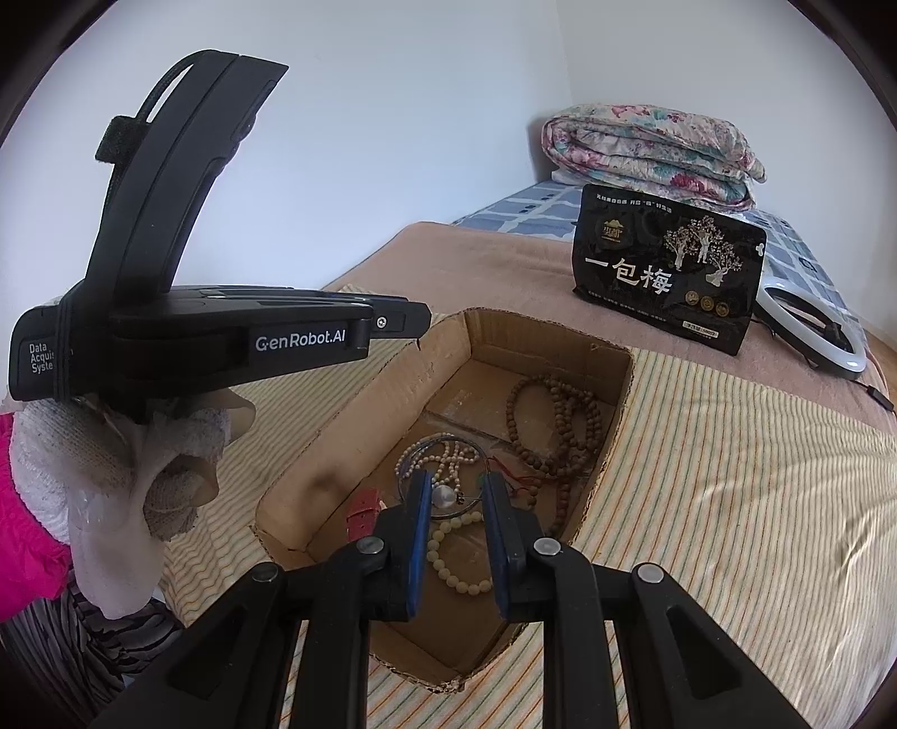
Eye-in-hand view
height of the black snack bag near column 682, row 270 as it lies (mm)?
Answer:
~132 millimeters
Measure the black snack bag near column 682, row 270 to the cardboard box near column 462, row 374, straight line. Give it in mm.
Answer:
~283 millimeters
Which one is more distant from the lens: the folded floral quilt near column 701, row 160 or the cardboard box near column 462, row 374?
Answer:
The folded floral quilt
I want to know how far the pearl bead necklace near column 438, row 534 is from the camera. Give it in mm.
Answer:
~219 millimeters
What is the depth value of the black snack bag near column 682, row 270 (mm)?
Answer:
~314 millimeters
